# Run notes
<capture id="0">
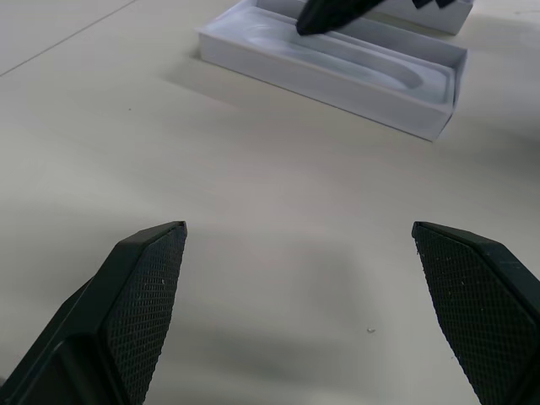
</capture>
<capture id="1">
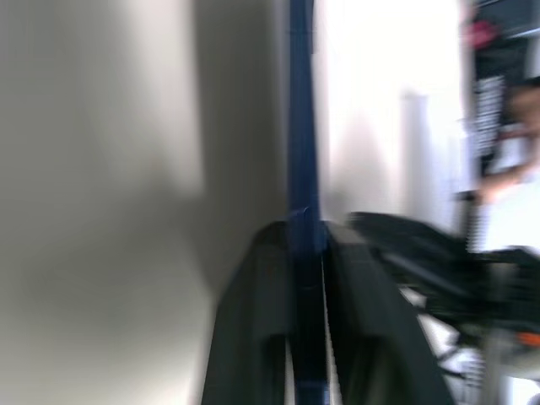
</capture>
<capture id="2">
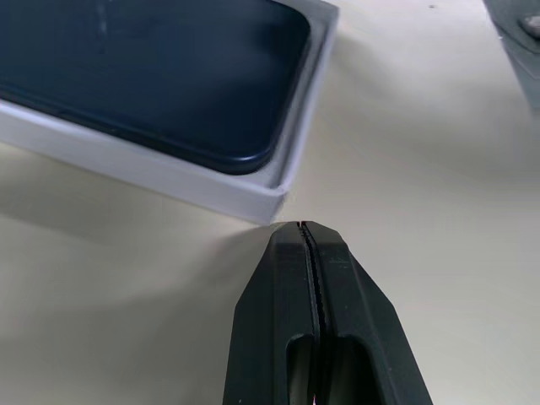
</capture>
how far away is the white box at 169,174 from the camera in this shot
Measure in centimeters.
9.4 centimeters
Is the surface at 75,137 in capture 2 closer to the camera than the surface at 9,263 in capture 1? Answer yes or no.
no
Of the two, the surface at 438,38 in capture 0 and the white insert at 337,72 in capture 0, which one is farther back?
the surface at 438,38 in capture 0
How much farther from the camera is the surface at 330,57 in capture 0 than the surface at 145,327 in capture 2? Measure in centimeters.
16.1 centimeters
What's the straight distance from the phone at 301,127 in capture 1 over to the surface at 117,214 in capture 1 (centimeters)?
5.1 centimeters
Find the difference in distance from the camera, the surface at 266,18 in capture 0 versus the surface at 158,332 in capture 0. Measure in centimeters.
19.1 centimeters
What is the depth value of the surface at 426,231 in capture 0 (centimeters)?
9.4 centimeters
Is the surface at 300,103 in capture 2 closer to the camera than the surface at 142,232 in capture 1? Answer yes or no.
no
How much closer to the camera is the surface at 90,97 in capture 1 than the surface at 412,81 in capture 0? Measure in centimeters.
15.5 centimeters
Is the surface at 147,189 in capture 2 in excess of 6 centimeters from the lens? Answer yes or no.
yes
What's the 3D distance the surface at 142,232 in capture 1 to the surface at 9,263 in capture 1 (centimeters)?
2.9 centimeters
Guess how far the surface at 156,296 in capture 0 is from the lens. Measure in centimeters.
7.7 centimeters
